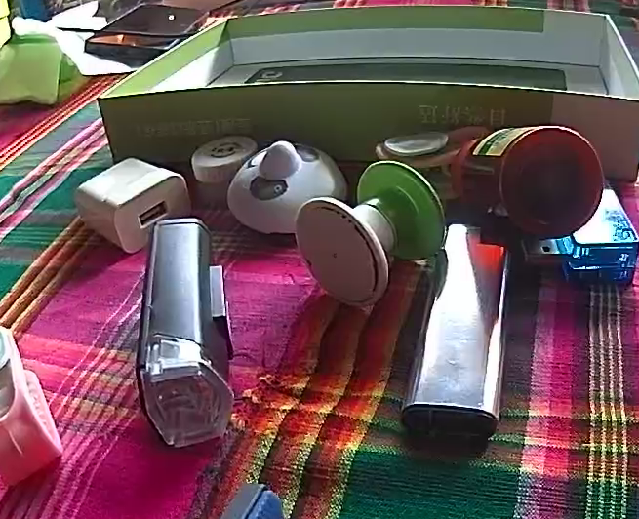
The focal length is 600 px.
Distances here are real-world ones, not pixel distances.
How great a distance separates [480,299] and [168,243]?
88 millimetres

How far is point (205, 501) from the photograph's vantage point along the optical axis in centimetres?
12.7

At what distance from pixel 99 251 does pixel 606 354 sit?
18.4cm

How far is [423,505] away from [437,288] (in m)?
0.06

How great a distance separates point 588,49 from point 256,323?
0.27m

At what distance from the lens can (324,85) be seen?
230 millimetres

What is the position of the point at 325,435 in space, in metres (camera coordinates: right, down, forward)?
(0.001, 0.040, 0.135)

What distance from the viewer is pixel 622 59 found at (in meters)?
0.25

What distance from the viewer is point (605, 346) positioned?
0.15 metres

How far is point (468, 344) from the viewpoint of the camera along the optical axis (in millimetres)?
140

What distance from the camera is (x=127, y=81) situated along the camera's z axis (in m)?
0.28

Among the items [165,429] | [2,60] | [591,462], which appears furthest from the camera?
[2,60]

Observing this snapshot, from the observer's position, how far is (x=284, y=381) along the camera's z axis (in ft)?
0.51

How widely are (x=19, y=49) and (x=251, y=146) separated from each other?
28.5cm

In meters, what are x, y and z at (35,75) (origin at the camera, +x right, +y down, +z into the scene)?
(-0.218, -0.141, 0.402)

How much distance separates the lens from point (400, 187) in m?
0.17

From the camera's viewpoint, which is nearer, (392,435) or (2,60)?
(392,435)

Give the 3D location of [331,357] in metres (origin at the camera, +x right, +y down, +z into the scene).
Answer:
(0.003, 0.026, 0.159)

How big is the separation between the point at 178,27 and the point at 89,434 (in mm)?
433

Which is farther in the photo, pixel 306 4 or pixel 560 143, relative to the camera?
pixel 306 4

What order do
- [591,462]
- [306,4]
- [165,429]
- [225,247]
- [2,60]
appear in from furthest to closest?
[306,4], [2,60], [225,247], [165,429], [591,462]

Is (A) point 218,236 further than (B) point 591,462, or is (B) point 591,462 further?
(A) point 218,236

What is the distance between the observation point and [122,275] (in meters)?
0.21
